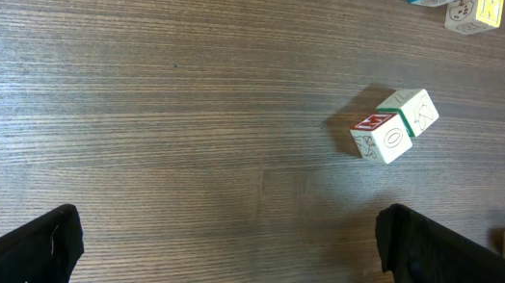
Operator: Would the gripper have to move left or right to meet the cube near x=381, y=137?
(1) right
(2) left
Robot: 1
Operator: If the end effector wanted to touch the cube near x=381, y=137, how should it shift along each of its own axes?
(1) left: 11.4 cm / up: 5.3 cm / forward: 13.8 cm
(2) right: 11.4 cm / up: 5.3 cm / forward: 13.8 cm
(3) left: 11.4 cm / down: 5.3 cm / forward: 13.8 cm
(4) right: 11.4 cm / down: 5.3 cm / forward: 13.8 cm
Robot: 4
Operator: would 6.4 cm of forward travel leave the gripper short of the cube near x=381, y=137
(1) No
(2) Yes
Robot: 2
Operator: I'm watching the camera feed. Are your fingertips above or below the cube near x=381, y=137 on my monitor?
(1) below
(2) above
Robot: 1
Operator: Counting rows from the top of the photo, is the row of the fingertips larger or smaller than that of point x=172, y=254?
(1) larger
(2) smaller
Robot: 2
